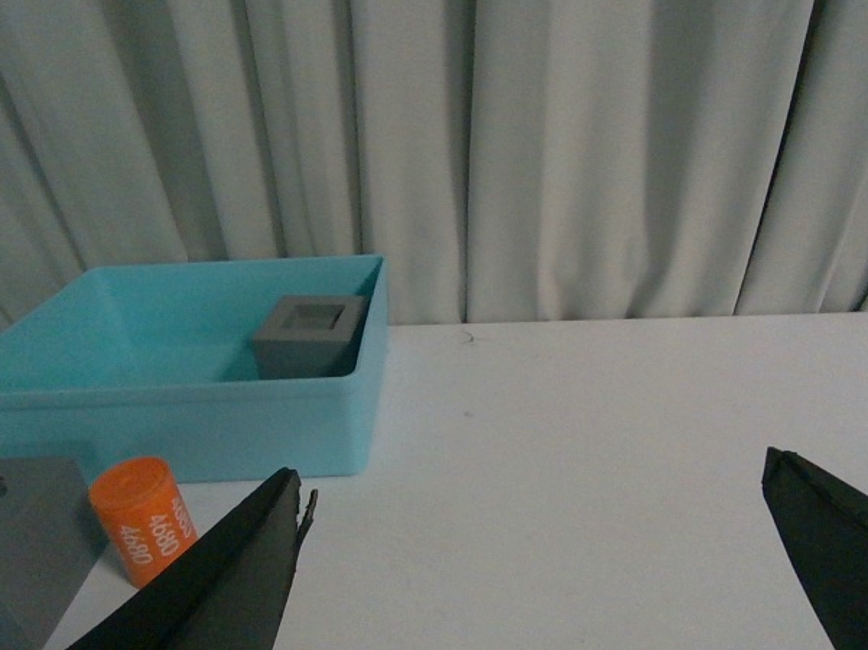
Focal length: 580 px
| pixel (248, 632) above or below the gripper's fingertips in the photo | below |
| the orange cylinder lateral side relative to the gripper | left |
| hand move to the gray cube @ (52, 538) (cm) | 27 to the left / 22 down / 18 forward |
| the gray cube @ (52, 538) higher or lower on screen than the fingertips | lower |
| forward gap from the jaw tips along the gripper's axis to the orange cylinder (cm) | 18 |
